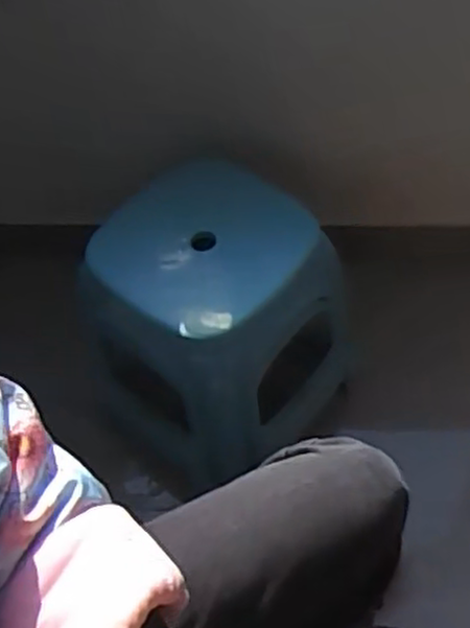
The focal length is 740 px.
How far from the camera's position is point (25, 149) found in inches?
46.61

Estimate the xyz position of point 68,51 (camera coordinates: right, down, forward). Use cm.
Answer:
(-23.1, -36.5, 102.3)

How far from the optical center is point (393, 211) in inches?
48.89

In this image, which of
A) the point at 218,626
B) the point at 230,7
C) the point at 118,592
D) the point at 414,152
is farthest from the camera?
the point at 414,152

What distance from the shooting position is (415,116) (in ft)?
3.620

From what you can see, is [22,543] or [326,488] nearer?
[22,543]

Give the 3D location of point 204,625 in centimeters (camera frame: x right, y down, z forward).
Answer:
(-1.9, 20.5, 51.1)

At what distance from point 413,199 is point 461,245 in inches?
4.42

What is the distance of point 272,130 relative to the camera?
3.760ft

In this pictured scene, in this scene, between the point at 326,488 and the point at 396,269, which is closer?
the point at 326,488

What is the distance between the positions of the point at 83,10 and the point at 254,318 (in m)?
0.473

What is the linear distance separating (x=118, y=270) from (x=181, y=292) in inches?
3.22

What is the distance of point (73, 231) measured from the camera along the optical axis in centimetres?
127.6

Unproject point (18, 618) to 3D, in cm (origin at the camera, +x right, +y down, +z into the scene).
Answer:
(-10.3, 14.5, 37.6)

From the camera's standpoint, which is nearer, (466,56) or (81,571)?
(81,571)

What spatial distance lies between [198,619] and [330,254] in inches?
20.26

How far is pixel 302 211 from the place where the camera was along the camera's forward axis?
2.965ft

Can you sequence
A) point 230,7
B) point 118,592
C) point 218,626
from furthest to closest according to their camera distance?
1. point 230,7
2. point 218,626
3. point 118,592

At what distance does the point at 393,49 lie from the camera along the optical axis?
3.259ft

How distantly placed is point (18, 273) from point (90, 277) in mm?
420

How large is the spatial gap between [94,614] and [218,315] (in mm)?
491

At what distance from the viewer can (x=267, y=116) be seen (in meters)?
1.126

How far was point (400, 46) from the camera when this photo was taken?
3.233 feet
